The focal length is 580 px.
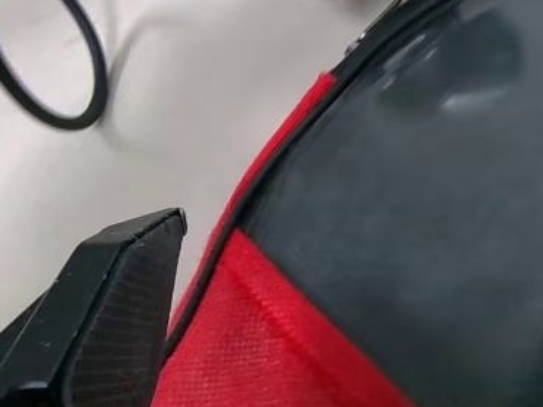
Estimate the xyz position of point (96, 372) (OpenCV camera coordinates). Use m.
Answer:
(-0.020, 0.019, 0.069)

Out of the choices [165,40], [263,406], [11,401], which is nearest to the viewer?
[11,401]

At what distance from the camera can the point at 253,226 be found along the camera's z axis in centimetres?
15.2

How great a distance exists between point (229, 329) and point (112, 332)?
0.07 meters

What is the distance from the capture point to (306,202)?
0.496ft

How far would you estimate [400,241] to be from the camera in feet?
0.46

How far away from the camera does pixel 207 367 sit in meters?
0.14

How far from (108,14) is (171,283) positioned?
194 mm

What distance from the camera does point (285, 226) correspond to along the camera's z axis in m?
0.15

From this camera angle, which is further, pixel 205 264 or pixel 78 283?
pixel 205 264

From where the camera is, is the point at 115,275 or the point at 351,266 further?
the point at 351,266

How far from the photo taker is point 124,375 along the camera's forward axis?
0.08 meters

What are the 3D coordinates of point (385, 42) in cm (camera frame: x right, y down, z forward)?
(3.2, -4.5, 15.9)

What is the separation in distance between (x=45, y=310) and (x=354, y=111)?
0.11 metres

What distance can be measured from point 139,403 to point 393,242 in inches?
3.02

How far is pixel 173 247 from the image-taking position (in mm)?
103

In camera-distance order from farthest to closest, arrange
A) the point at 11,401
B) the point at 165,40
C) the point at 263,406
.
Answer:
the point at 165,40 > the point at 263,406 > the point at 11,401

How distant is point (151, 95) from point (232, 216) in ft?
0.36

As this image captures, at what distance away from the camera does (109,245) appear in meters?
0.08

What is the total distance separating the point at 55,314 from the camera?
0.230ft

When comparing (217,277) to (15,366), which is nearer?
(15,366)

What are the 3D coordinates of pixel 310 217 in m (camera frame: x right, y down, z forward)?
(0.010, 0.004, 0.149)
